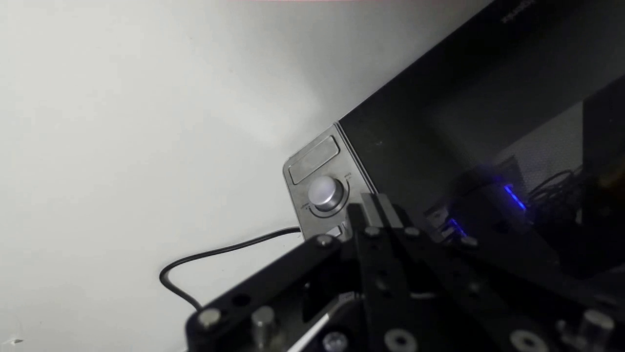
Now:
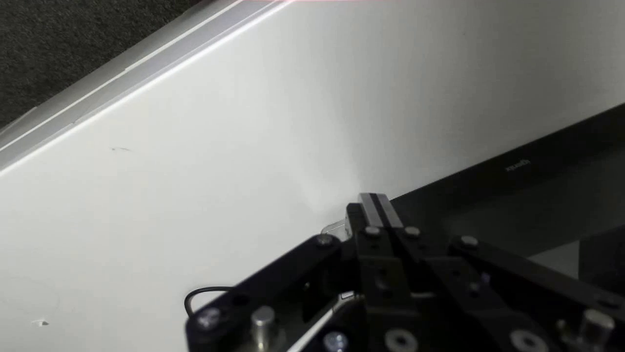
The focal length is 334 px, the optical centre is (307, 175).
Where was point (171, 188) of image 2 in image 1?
[70, 165]
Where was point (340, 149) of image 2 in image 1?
[273, 53]
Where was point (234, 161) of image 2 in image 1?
[134, 107]
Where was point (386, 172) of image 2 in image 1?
[344, 69]
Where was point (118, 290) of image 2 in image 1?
[80, 289]
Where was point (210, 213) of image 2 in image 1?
[139, 182]
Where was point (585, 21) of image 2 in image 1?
out of view
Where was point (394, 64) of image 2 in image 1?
out of view
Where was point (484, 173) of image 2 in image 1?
[473, 35]
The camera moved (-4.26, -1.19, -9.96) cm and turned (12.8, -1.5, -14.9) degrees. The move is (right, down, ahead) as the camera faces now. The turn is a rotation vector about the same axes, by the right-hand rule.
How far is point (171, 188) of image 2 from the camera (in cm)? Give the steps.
Match in image 1: (70, 165)
Lens distortion: small
Without the rotation = (70, 165) rotated by (-12.8, 1.5, 14.9) degrees = (84, 180)
Shift in x = 84 - 171 = -87 px
Pixels from centre = 84 - 307 = -223 px
Depth = (focal length · move right - pixels from centre · move ahead) / shift = (334 · (-4.26) - (-223) · (-9.96)) / (-87) = (-1422.84 - 2221.08) / (-87) = -3643.92 / (-87) = 41.9 cm
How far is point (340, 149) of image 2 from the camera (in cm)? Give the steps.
Match in image 1: (273, 53)
Lens distortion: small
Without the rotation = (273, 53) rotated by (-12.8, 1.5, 14.9) degrees = (305, 129)
Shift in x = 305 - 340 = -35 px
Pixels from centre = 305 - 307 = -2 px
Depth = (focal length · move right - pixels from centre · move ahead) / shift = (334 · (-4.26) - (-2) · (-9.96)) / (-35) = (-1422.84 - 19.92) / (-35) = -1442.76 / (-35) = 41.2 cm
